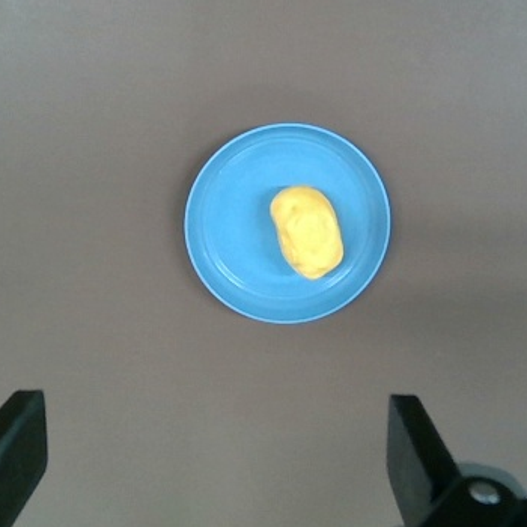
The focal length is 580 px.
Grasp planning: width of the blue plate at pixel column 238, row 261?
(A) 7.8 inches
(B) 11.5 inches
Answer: (A) 7.8 inches
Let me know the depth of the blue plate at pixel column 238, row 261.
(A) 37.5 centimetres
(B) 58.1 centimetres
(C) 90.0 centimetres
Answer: (B) 58.1 centimetres
